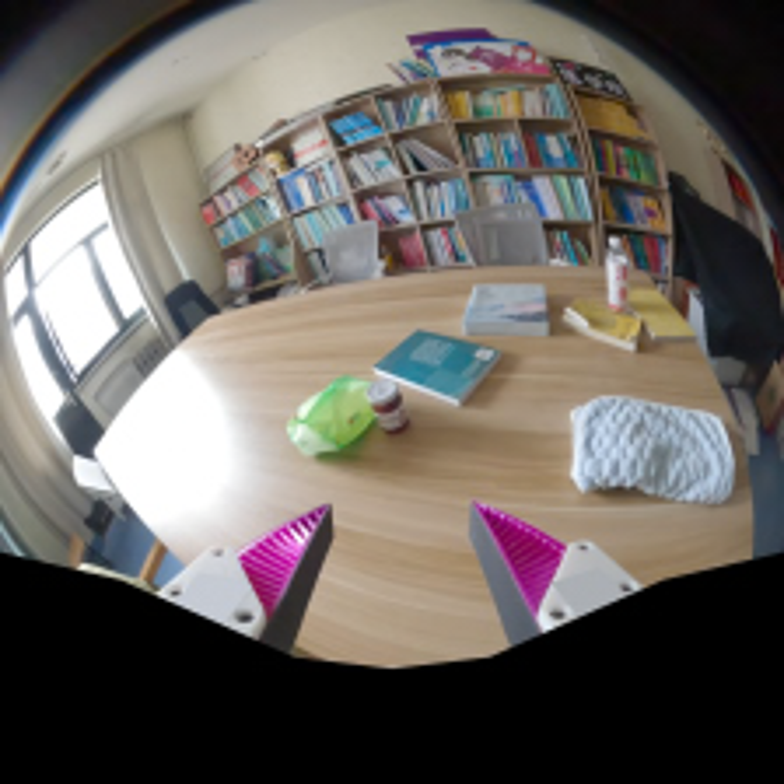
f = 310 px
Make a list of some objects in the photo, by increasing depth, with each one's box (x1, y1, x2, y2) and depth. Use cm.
- small brown jar: [368, 378, 410, 434]; 51.1 cm
- plastic bottle: [606, 238, 630, 312]; 54.8 cm
- green plastic bag: [287, 374, 374, 455]; 55.4 cm
- yellow book: [564, 298, 640, 350]; 61.0 cm
- teal book: [374, 329, 500, 406]; 63.0 cm
- gray book: [462, 284, 550, 336]; 71.4 cm
- gray chair: [455, 203, 550, 266]; 128.6 cm
- wooden bookshelf: [220, 70, 672, 290]; 198.7 cm
- gray chair: [322, 220, 385, 284]; 201.9 cm
- black chair: [164, 280, 220, 336]; 206.2 cm
- wooden bookshelf: [200, 161, 308, 294]; 227.9 cm

